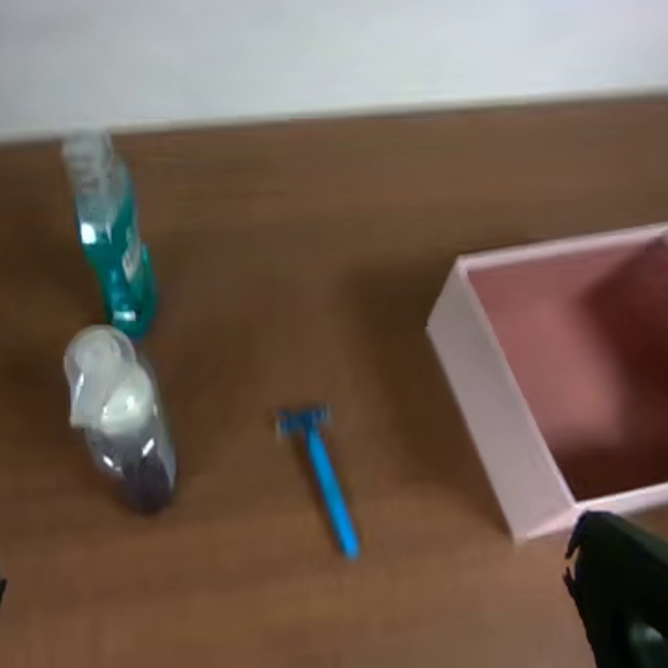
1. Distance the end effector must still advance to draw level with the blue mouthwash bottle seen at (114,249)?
32.5cm
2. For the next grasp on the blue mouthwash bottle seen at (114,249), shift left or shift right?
left
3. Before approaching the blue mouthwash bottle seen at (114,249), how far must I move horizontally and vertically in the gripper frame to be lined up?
12.1cm to the left, 5.7cm down
